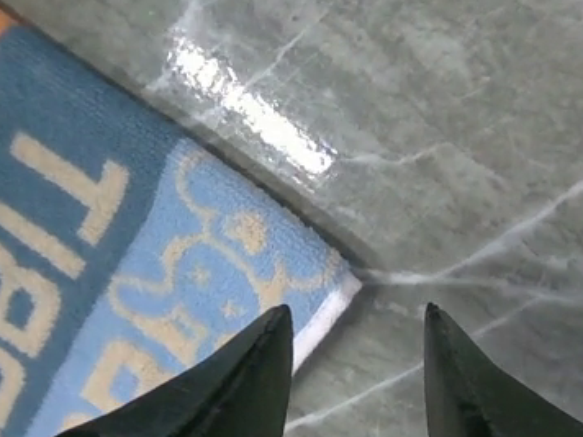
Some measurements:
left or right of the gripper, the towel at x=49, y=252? Left.
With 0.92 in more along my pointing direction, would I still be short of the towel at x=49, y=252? Yes.
